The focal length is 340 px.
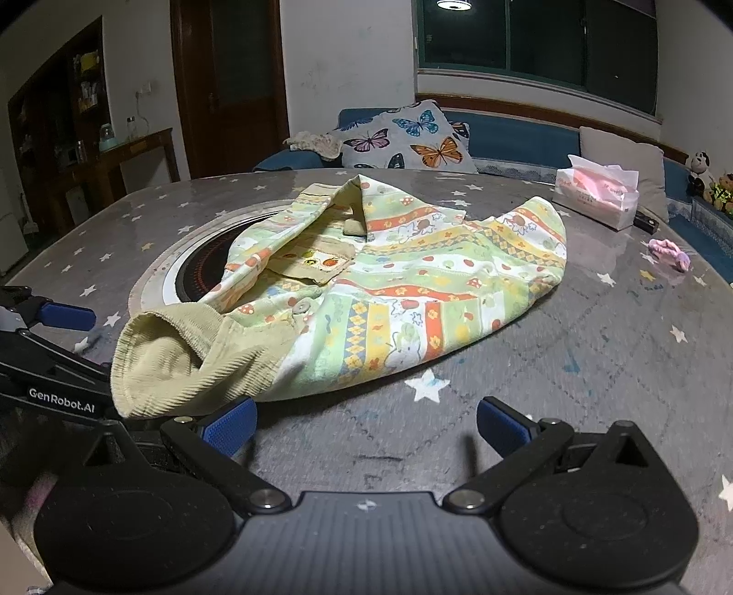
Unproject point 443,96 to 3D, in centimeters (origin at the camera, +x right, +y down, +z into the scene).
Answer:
(48.8, -141.6, 181.7)

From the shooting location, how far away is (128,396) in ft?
0.416

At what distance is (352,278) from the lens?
0.260m

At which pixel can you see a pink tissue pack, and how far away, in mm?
(595, 196), 391 mm

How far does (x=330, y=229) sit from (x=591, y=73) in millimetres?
2920

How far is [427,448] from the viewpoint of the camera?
0.532 feet

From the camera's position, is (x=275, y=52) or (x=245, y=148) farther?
(x=245, y=148)

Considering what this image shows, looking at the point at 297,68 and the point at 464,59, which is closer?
the point at 297,68

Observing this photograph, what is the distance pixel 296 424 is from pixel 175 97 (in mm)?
2711

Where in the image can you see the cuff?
(155, 361)

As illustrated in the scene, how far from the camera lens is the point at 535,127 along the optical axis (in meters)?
1.503

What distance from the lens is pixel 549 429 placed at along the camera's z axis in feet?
0.268

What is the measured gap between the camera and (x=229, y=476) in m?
0.062

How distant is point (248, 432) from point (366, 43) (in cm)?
216.1

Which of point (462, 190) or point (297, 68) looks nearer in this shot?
point (462, 190)

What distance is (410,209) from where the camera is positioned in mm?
333

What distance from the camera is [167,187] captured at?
663 mm

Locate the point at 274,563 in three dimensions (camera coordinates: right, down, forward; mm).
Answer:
(-14, 36, 39)

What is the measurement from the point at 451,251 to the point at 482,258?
0.087ft
